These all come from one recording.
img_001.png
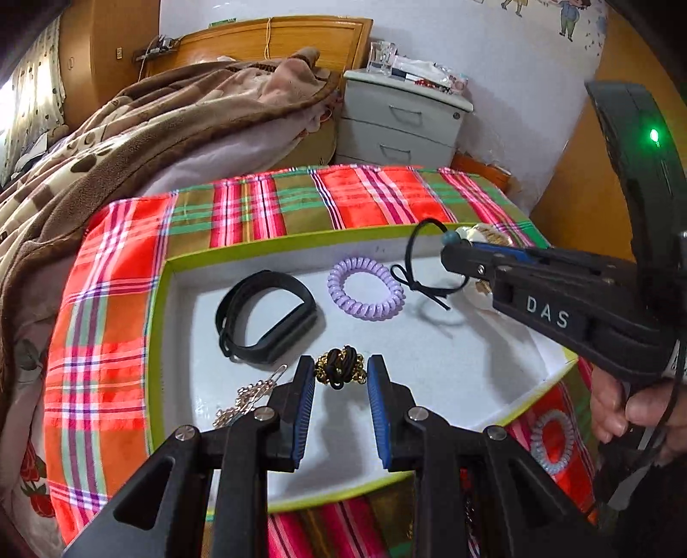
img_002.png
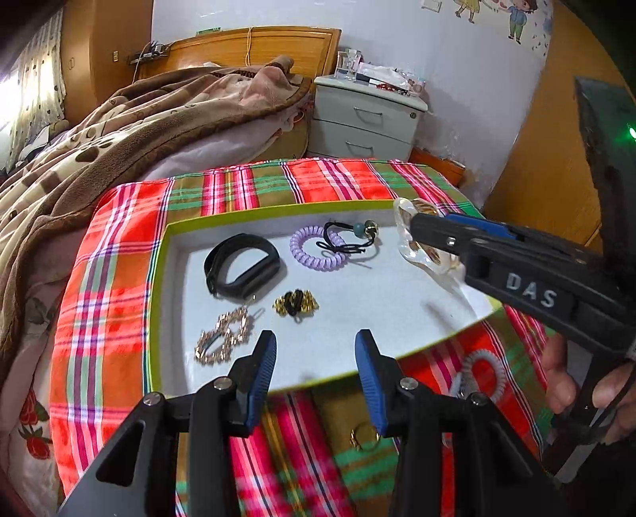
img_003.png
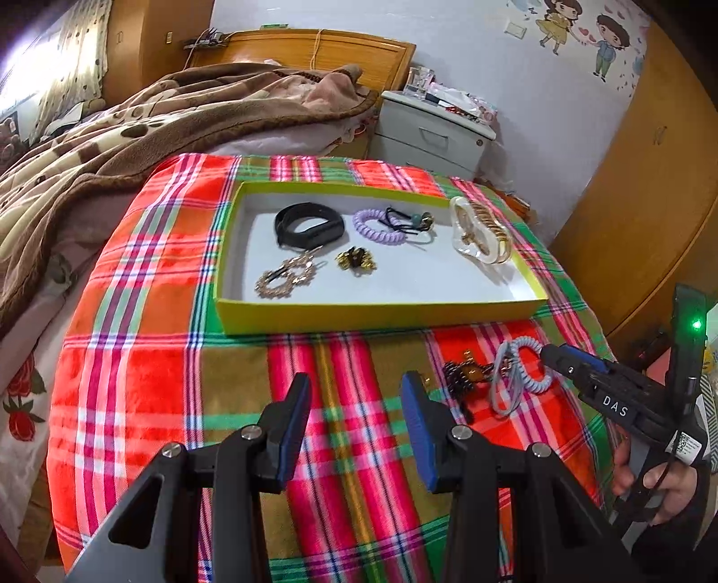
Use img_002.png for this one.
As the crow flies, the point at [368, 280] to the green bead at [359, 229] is six centimetres.
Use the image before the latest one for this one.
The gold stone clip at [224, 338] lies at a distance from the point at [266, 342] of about seven centimetres.
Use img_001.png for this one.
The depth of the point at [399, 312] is eighteen centimetres.
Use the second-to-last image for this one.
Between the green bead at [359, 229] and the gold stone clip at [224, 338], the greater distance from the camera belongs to the green bead.
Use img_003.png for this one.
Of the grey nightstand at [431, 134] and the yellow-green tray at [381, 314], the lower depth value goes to the yellow-green tray.
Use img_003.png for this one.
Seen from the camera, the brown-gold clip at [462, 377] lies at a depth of sixteen centimetres.
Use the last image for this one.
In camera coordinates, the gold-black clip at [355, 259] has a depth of twenty-two centimetres.
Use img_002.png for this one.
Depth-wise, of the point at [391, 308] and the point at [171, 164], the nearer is the point at [391, 308].
